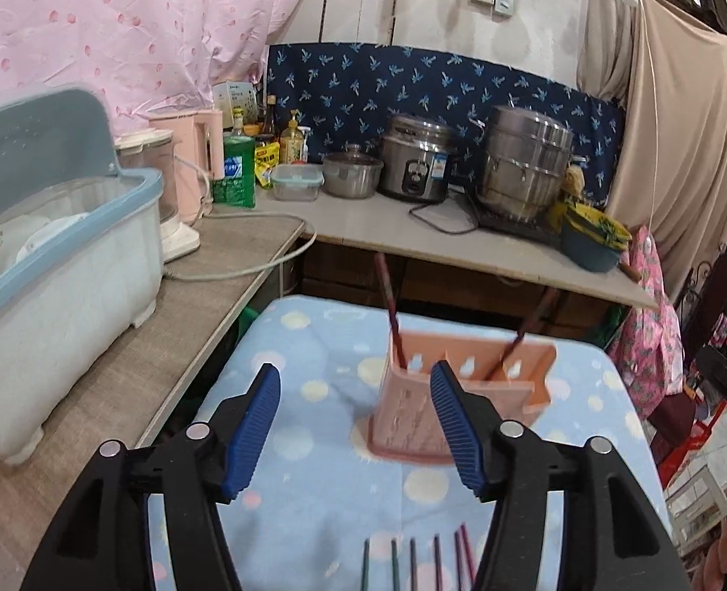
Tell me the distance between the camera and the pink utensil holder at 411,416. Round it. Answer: ~29cm
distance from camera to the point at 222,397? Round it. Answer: ~37cm
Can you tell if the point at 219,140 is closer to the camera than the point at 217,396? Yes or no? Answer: no
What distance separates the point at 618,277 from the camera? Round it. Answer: ~78cm
